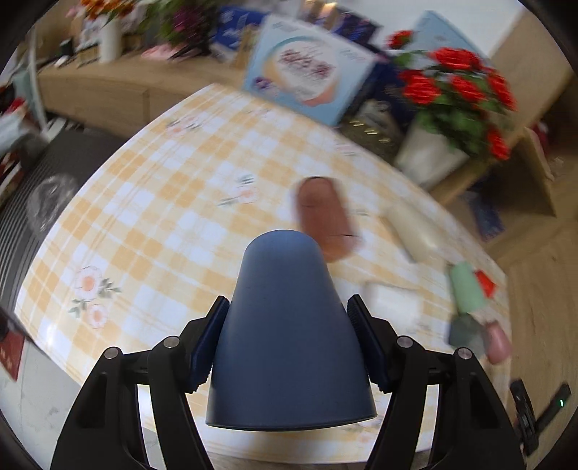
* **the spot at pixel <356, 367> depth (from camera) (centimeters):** 7
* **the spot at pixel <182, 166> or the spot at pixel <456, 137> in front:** spot at pixel <182, 166>
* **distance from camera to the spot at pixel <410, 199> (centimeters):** 46
